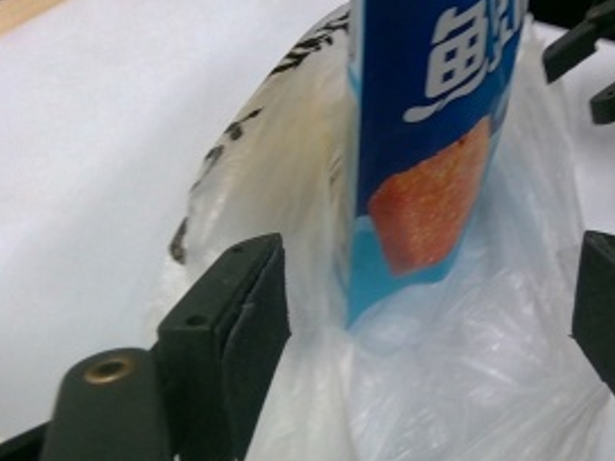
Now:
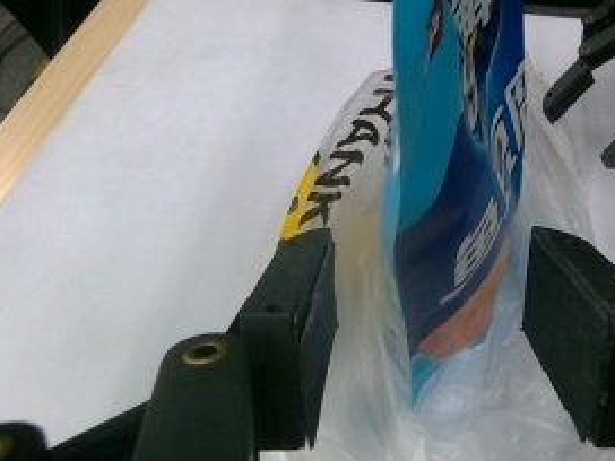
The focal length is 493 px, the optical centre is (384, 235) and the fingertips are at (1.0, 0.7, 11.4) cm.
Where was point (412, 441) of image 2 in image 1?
[338, 352]
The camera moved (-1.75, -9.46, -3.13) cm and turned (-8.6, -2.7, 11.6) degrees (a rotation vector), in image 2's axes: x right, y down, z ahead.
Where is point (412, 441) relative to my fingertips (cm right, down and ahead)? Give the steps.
Same point in image 1: (338, 352)
Lens distortion: small
With the camera's turn undone = (338, 352) rotated by (8.6, 2.7, -11.6) degrees = (379, 281)
Shift in y = 281 − 441 = -160 px
Pixels from centre = 281 − 235 = 46 px
Depth = (focal length × move down − pixels from centre × move ahead) ÷ shift = (493 × (-9.46) − 46 × (-3.13)) ÷ (-160) = (-4663.78 − (-143.98)) ÷ (-160) = -4519.8 ÷ (-160) = 28.2 cm
Right of the camera = (x − centre x) × depth ÷ focal length = (412 − 384) × 28.2 ÷ 493 = 1.6 cm
Down from the camera = (y − centre y) × depth ÷ focal length = (441 − 235) × 28.2 ÷ 493 = 11.8 cm
From the fingertips = (right, down, depth) − fingertips = (1.6, 11.8, 28.2) − (1.0, 0.7, 11.4) = (0.6, 11.1, 16.8) cm
Between the fingers? no
